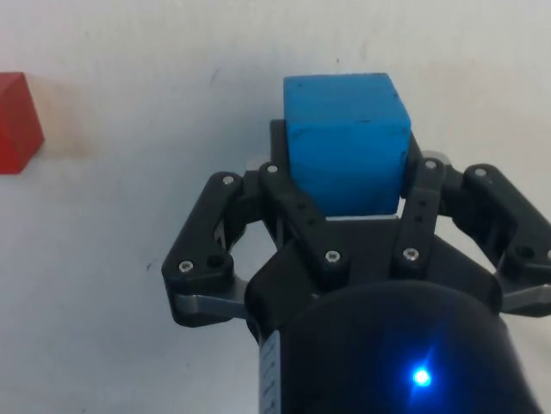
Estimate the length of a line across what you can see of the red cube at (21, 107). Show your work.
Actual span: about 6.4 cm
Edge pixels: (21, 73), (21, 170)
Apparent span = 170 - 73 = 97 px
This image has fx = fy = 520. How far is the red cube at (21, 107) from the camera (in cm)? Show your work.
Depth = focal length * actual span / apparent span = 520 * 6.4 / 97 = 34.3 cm
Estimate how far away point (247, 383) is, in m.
0.53
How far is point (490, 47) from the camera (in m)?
0.35
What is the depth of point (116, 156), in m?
0.38
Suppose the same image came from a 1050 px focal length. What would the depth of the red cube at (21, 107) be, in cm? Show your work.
Depth = focal length * actual span / apparent span = 1050 * 6.4 / 97 = 69.3 cm
